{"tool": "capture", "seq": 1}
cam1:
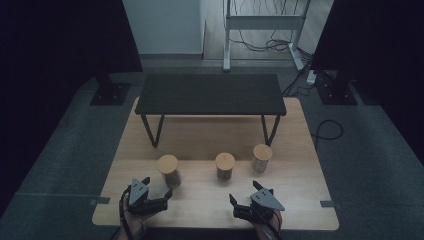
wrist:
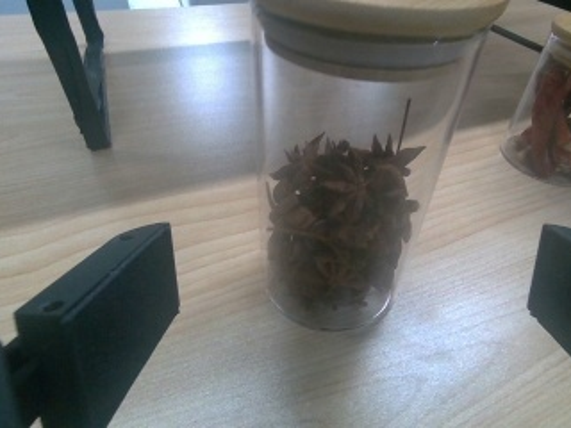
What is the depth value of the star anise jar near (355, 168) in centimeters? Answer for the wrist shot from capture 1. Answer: approximately 10.3 centimeters
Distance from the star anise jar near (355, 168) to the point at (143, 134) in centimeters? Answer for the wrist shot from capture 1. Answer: approximately 19.9 centimeters
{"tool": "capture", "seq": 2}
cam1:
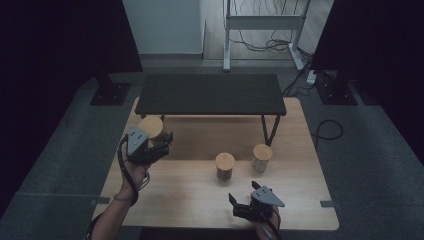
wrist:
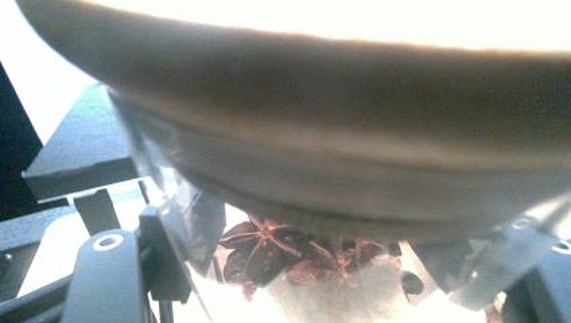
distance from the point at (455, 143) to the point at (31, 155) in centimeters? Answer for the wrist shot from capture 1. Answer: approximately 27.0 centimeters
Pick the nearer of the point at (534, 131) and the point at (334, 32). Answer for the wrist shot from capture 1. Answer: the point at (334, 32)
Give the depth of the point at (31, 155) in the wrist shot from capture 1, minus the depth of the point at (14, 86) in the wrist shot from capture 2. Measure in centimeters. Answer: -81.7 centimeters
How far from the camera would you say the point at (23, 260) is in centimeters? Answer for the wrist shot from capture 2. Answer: approximately 109.9 centimeters
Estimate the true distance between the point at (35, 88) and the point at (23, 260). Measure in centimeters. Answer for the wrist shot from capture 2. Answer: approximately 65.4 centimeters
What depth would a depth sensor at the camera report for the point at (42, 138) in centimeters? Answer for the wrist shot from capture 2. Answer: approximately 117.4 centimeters
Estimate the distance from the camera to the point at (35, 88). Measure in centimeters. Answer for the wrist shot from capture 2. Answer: approximately 109.8 centimeters
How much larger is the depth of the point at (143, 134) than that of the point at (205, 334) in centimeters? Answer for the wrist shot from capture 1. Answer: approximately 10.8 centimeters
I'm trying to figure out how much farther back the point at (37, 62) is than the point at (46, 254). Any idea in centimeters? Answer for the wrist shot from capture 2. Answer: approximately 71.0 centimeters
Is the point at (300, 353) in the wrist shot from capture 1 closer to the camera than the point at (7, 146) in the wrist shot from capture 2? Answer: yes
